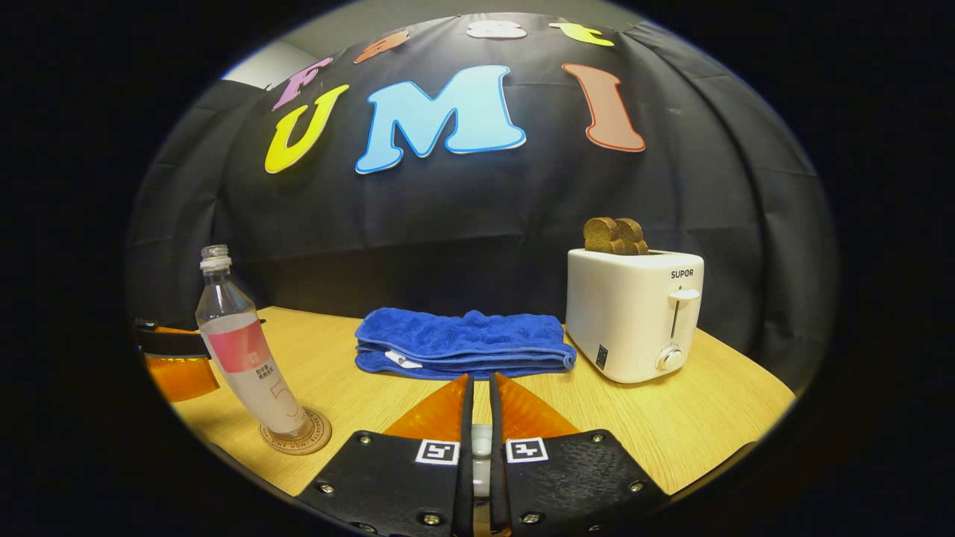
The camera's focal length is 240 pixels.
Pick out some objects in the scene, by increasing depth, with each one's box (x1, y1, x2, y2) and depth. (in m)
- white toaster: [566, 249, 704, 383]; 0.194 m
- brown bread slice: [615, 218, 648, 255]; 0.267 m
- brown bread slice: [583, 217, 626, 254]; 0.290 m
- blue towel: [355, 308, 576, 380]; 0.316 m
- colourful letter cutout: [355, 65, 526, 174]; 0.373 m

